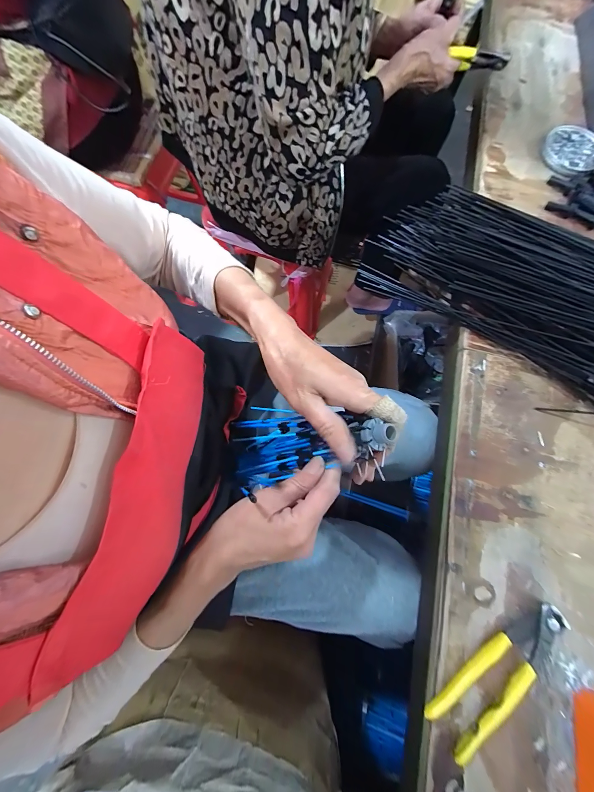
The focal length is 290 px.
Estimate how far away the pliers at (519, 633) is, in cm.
28.1
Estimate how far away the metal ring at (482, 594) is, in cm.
30.9
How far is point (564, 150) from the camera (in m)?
0.453
